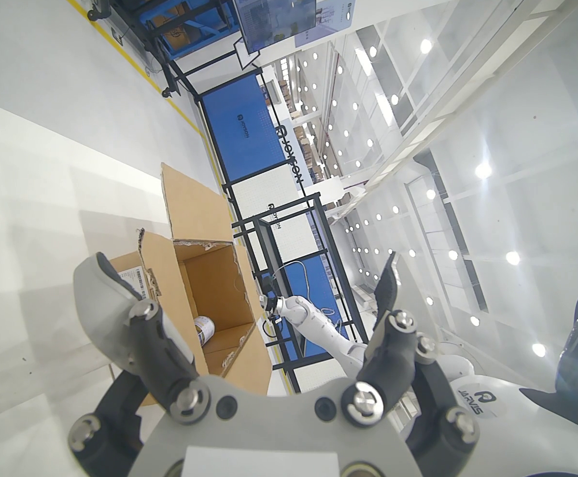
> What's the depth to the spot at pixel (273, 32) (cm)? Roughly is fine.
247 centimeters.
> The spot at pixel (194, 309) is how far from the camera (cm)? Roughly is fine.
62 centimeters.
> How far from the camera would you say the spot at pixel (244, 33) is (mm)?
2332 millimeters.
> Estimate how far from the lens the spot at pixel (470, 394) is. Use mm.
420 millimeters.
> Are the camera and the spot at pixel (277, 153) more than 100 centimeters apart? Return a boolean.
True
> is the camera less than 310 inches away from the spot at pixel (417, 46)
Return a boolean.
True
